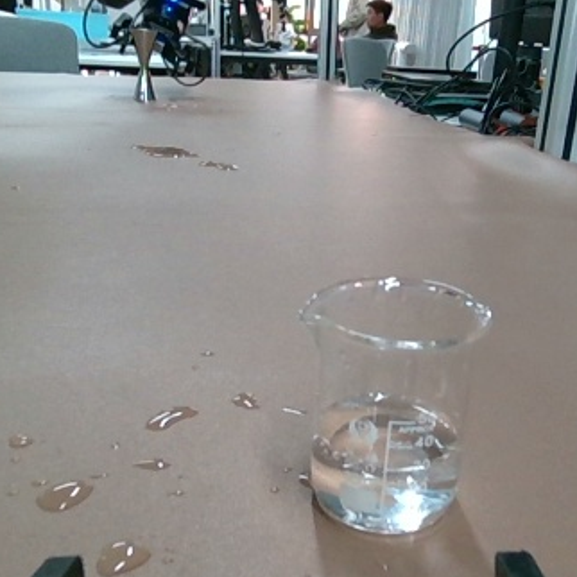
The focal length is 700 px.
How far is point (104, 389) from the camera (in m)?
0.264
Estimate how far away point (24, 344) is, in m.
0.294
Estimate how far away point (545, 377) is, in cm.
29.5
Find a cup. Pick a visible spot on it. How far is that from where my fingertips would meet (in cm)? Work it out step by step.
Where the fingertips would meet: pixel (293, 561), depth ≈ 16.4 cm
Cup: pixel (364, 432), depth ≈ 18.9 cm
Ahead = object depth − fingertip depth = 18.9 − 16.4 = 2.5 cm
Right of the fingertips ≈ 1.8 cm
Down from the fingertips ≈ -2.6 cm
Distance = √(ahead² + right² + down²) = √(2.5² + 1.8² + (-2.6)²) = 4.0 cm
